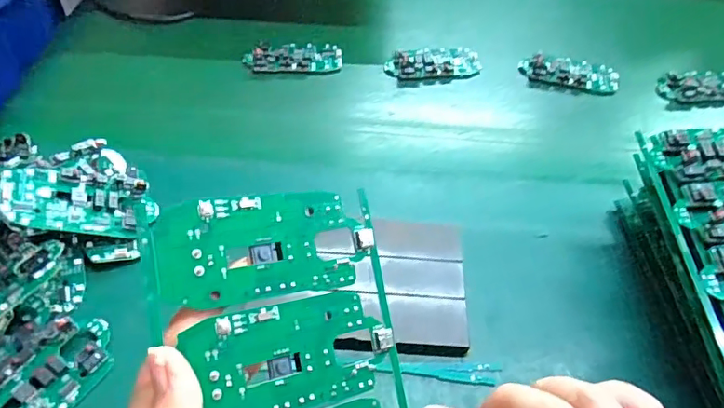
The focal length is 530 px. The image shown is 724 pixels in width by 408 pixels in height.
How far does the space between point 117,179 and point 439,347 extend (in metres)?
0.254

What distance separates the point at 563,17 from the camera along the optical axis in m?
0.739

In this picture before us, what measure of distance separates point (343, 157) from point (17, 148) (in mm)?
256

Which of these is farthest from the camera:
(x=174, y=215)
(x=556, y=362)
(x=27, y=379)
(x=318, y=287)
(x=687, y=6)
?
(x=687, y=6)

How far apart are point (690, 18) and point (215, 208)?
0.758m

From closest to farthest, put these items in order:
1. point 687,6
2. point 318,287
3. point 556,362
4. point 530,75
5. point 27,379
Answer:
point 318,287
point 27,379
point 556,362
point 530,75
point 687,6

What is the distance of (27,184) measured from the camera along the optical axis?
0.349m

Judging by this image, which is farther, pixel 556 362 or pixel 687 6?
pixel 687 6

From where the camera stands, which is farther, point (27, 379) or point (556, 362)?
point (556, 362)

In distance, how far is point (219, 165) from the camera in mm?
441

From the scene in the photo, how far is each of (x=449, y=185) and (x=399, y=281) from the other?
10.3cm

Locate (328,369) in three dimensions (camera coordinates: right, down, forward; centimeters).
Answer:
(-1.5, 7.3, 23.6)

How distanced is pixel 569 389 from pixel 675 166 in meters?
0.206

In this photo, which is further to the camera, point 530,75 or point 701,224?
point 530,75

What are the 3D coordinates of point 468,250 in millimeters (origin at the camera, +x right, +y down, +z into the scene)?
(77, 33, 389)

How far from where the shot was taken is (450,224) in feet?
1.327

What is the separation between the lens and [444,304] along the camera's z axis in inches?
14.29

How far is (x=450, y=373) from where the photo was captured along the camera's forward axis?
1.118 ft

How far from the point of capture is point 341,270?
0.822ft

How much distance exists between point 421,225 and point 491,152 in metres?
0.118

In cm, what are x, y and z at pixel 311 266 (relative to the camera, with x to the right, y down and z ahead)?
(-2.3, 2.8, 24.3)

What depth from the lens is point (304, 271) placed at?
24.1cm

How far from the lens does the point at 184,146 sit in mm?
456
